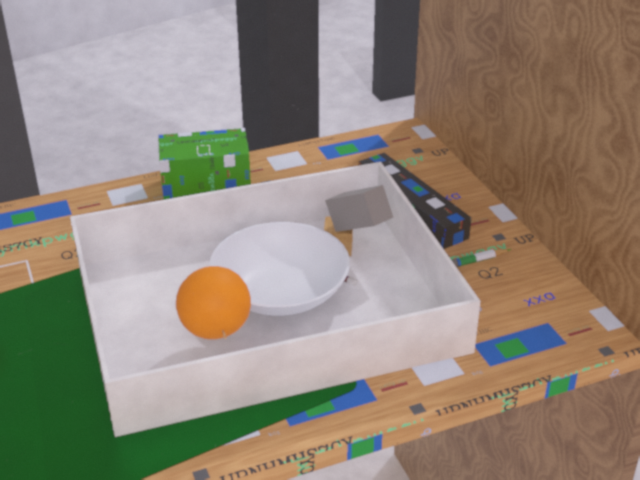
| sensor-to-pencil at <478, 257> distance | 4 ft. |
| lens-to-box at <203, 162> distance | 4 ft. |
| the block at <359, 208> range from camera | 4 ft. |
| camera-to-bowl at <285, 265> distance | 4 ft. |
